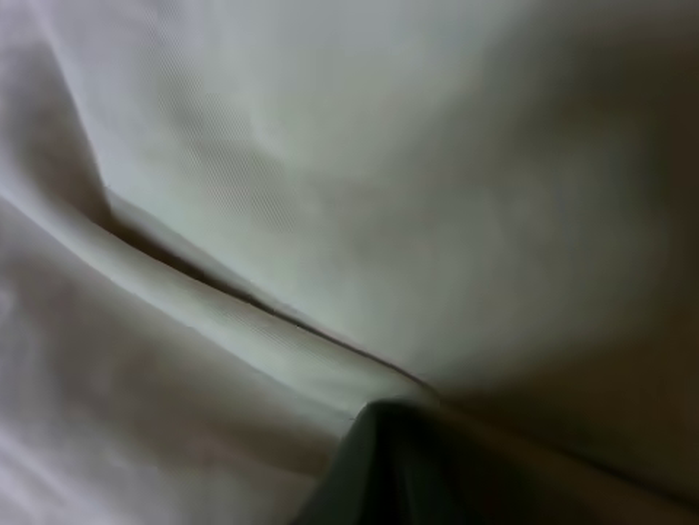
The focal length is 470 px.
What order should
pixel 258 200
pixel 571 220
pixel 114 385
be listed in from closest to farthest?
pixel 571 220
pixel 258 200
pixel 114 385

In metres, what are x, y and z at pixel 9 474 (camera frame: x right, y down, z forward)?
(-0.101, 0.063, 0.148)

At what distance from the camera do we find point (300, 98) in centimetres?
10.3

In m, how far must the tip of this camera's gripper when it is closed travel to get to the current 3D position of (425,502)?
0.04

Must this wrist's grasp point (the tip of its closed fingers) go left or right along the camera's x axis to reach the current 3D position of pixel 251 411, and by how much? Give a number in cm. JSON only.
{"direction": "left", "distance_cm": 3.1}

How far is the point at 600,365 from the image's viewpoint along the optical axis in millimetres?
81

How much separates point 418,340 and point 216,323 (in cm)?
5.1

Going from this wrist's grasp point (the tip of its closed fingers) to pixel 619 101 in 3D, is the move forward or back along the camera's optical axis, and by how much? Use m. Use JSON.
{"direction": "back", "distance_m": 0.019}

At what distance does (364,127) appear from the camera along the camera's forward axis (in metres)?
0.10

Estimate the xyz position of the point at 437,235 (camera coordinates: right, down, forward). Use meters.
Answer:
(0.018, -0.005, 0.092)

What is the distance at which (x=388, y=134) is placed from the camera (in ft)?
0.31

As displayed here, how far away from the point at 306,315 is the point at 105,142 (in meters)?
0.07

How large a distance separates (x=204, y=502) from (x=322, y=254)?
0.225 feet

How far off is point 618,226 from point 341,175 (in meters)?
0.06

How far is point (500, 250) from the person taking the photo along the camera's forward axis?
87 millimetres

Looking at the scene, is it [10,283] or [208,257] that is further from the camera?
[10,283]

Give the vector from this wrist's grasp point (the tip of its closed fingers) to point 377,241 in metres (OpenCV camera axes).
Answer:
(-0.001, -0.039, 0.003)

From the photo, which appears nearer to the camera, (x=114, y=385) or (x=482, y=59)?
(x=482, y=59)

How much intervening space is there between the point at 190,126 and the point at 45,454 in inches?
4.03

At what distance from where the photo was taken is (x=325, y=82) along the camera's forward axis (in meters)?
0.10

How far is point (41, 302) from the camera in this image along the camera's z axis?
0.14 m

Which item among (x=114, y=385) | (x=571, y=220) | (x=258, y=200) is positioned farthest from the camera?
(x=114, y=385)

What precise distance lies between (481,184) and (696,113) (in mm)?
36

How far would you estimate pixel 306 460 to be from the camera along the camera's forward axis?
11.1cm

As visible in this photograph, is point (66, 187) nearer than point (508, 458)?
No

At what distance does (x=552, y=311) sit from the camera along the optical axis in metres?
0.08

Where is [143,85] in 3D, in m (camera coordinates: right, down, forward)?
(-0.051, -0.044, 0.122)
